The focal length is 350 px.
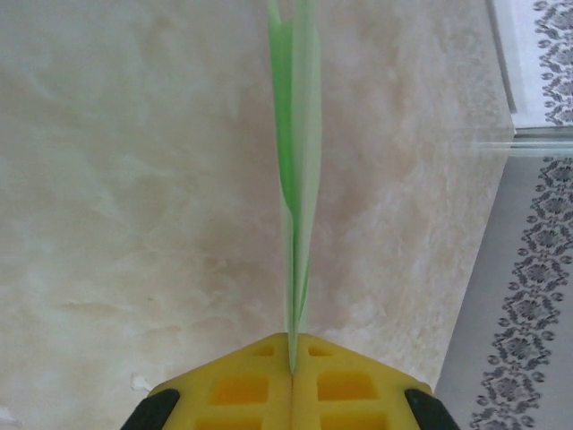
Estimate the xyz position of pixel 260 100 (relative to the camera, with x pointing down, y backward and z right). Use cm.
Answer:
(-6.7, -20.0, -1.5)

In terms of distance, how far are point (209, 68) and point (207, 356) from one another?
0.507 feet

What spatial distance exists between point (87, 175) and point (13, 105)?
1.31 inches

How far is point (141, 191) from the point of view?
0.159 meters

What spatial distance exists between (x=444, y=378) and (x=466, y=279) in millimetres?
161

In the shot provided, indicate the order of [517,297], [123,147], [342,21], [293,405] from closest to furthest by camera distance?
1. [293,405]
2. [123,147]
3. [342,21]
4. [517,297]

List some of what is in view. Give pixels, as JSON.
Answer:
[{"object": "light-green paper", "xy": [300, 134]}]

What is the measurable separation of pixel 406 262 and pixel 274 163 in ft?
0.687

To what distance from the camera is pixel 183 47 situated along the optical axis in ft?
0.537

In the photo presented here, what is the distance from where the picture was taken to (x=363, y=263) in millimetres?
301

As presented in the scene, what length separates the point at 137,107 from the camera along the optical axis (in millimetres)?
153

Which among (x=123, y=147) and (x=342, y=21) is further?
(x=342, y=21)

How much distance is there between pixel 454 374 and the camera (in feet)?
1.754

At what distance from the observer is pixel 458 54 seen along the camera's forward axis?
15.13 inches

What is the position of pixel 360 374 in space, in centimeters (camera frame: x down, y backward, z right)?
(3.1, -7.0, 1.5)

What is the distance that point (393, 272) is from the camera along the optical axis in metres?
0.344

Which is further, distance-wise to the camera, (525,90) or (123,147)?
(525,90)

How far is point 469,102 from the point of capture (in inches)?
16.74
